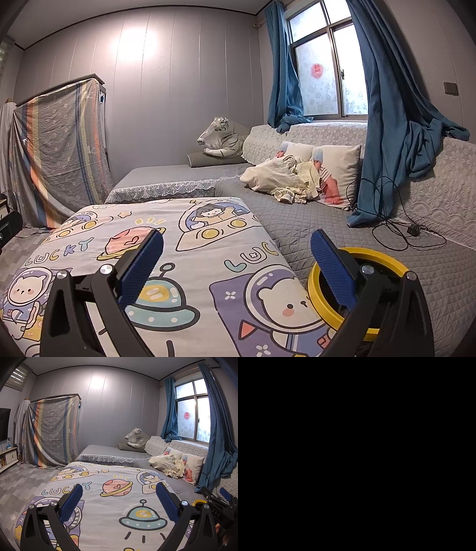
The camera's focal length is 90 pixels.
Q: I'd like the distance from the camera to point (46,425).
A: About 1.44 m.
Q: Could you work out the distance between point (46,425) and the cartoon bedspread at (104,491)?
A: About 2.05 m.
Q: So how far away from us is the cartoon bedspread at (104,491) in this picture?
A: About 0.40 m.
